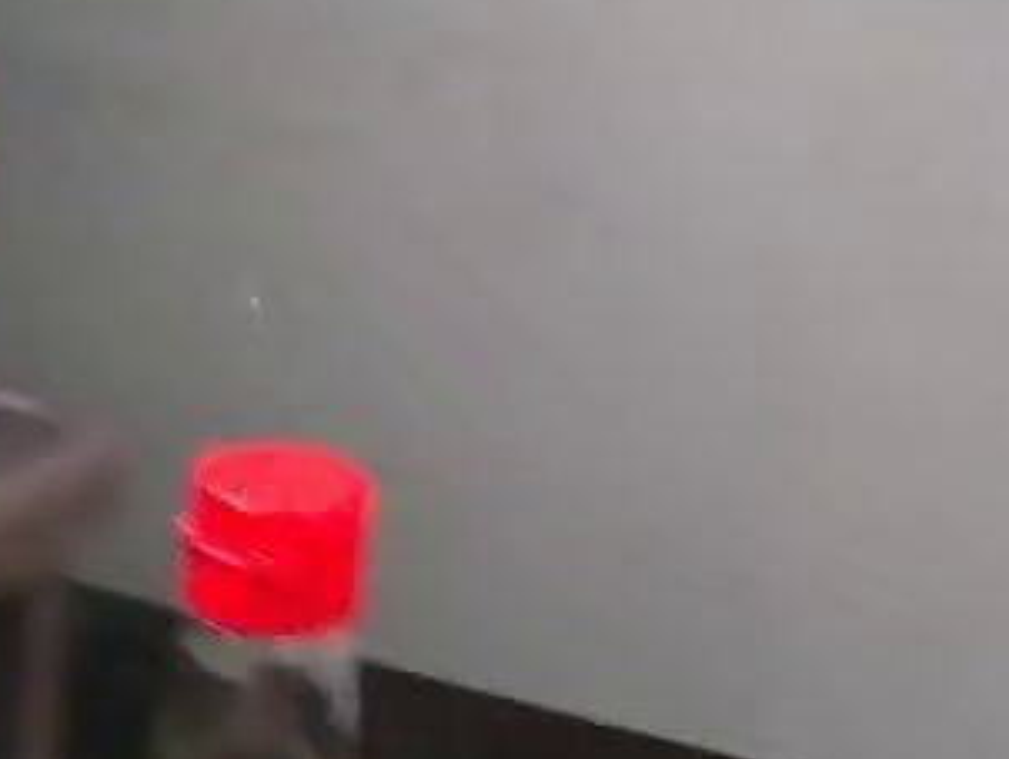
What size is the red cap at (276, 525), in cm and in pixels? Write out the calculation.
Real span ≈ 3.1 cm
Endpoints: (262, 633), (288, 444)
Span in the image = √((288 − 262)² + (633 − 444)²) = 191 px
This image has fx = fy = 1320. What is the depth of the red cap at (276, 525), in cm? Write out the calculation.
Depth = focal length × real span ÷ span in the image = 1320 × 3.1 ÷ 191 = 21.4 cm
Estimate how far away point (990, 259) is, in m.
0.690
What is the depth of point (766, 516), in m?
0.754
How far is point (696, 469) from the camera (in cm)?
75.3
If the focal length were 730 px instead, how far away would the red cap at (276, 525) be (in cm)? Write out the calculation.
Depth = focal length × real span ÷ span in the image = 730 × 3.1 ÷ 191 = 11.8 cm
